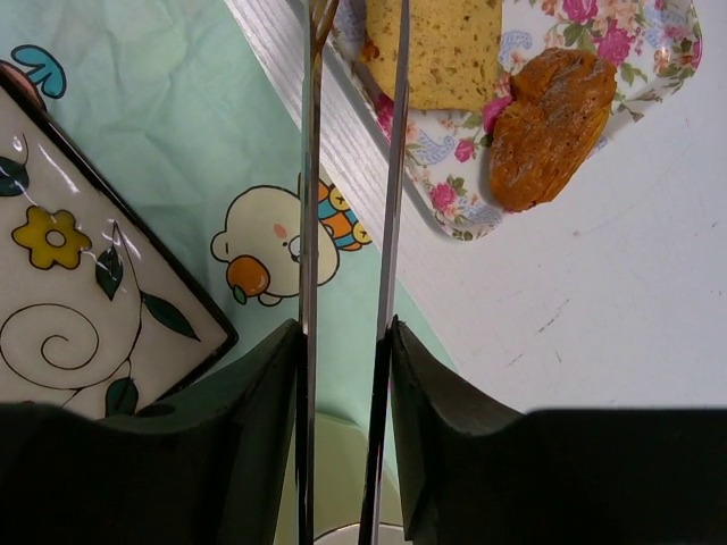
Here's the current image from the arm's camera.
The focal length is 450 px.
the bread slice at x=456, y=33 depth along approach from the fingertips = 0.165 metres
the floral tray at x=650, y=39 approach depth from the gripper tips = 0.223 metres
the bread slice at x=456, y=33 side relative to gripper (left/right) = right
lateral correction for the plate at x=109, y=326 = left
